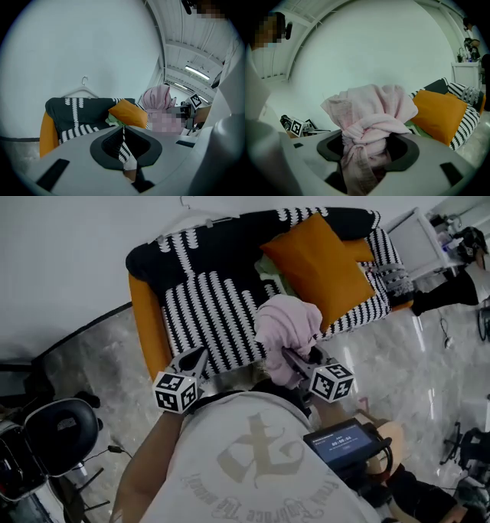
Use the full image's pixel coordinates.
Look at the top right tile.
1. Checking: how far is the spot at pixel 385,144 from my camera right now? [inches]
2.9
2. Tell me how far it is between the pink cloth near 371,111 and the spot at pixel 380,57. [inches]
27.1
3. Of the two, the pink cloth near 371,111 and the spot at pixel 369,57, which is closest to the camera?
pink cloth near 371,111
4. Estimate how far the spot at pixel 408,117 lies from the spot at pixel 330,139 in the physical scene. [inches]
4.7
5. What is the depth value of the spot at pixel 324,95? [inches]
31.9
